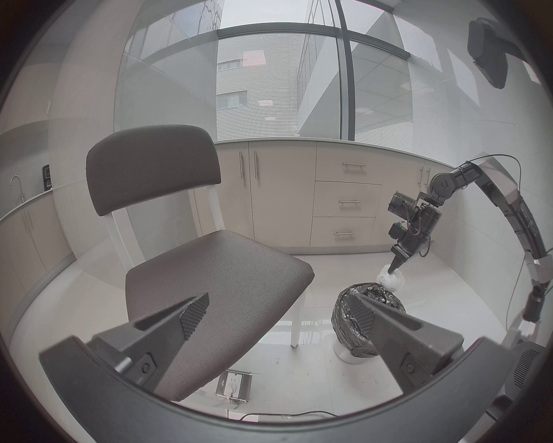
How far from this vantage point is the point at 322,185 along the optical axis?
2.726 feet

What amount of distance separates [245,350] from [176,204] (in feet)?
2.72

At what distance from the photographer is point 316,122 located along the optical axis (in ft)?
3.73

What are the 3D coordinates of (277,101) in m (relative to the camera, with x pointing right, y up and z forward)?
(0.016, 1.031, 1.063)

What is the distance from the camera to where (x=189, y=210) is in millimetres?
880

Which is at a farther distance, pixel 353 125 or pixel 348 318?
pixel 353 125

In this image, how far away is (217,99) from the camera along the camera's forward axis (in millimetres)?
1061

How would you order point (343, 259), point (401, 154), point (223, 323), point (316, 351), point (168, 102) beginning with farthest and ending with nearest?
point (343, 259), point (401, 154), point (168, 102), point (316, 351), point (223, 323)

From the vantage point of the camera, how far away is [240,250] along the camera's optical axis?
0.39 meters

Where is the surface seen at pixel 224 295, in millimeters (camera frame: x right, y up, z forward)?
(-94, -136, 251)

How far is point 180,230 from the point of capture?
0.79 m

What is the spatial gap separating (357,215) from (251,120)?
45.28 inches

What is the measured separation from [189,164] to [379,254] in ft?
4.45

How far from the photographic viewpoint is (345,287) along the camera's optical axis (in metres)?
0.79

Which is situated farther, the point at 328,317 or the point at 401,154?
the point at 401,154

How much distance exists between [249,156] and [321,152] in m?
0.40

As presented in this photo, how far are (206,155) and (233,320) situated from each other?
0.45m

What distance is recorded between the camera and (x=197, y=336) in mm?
173

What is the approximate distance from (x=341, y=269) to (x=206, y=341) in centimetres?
95.3

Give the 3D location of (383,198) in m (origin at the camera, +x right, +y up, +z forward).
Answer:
(0.703, 0.155, 0.839)

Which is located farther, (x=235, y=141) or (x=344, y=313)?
(x=235, y=141)

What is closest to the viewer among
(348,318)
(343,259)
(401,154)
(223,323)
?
(223,323)

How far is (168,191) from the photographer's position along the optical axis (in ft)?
1.19
